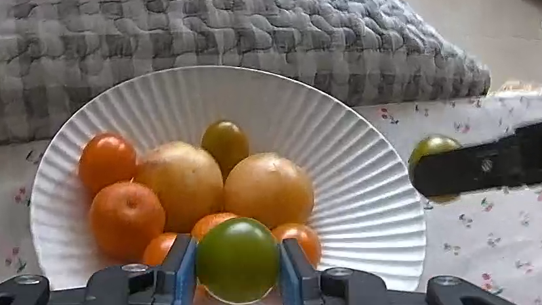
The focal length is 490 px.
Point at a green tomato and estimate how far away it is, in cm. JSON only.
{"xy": [237, 256], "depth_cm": 14.1}
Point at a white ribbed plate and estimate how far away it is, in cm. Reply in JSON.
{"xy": [369, 221], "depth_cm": 26.8}
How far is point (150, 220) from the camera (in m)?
0.23
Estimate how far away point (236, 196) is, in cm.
26.0
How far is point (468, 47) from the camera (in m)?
1.30
